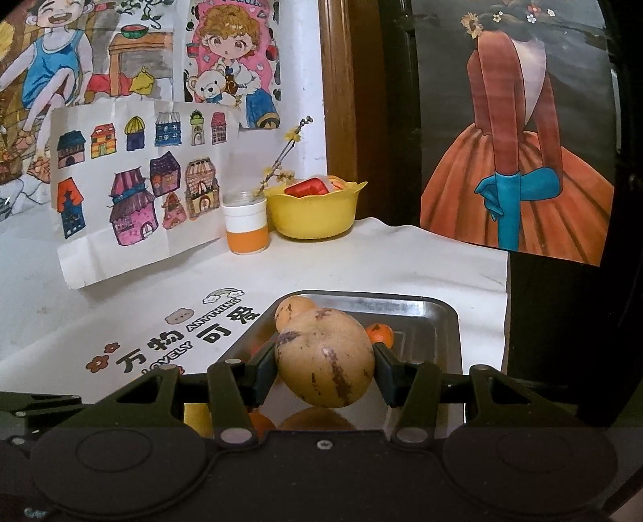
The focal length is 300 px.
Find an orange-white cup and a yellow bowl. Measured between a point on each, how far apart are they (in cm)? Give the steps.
Orange-white cup: at (244, 211), depth ≈ 49.5 cm
Yellow bowl: at (324, 216), depth ≈ 53.6 cm
Difference across the image ≈ 13.8 cm
Depth difference = 53.6 - 49.5 = 4.1 cm
Total distance = √(difference across the image² + depth difference²) = √(13.8² + 4.1²) = 14.4 cm
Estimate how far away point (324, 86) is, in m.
0.60
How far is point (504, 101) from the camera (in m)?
0.58
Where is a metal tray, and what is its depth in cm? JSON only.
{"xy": [422, 323], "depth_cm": 30.1}
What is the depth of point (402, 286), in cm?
39.1
